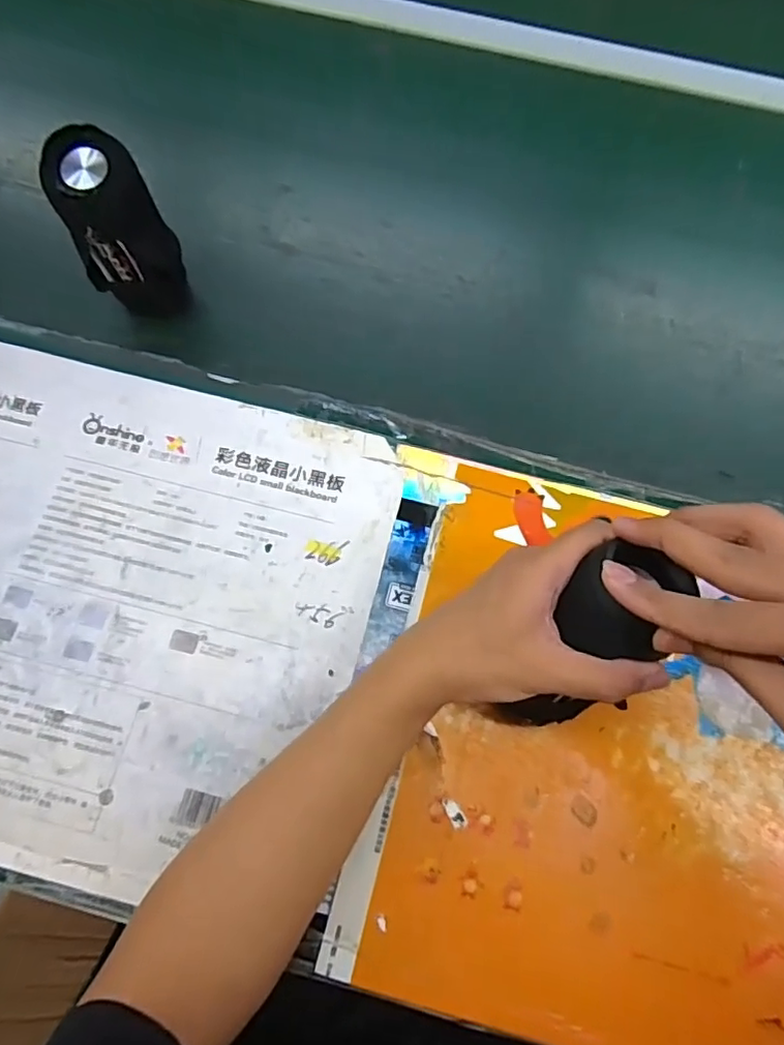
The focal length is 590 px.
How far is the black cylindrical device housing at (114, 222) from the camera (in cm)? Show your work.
Endpoints: (65, 125), (166, 319)
True size ≈ 17.3 cm
Apparent size = √((166 − 65)² + (319 − 125)²) = 219 px
Depth = focal length × true size / apparent size = 590 × 17.3 / 219 = 46.6 cm
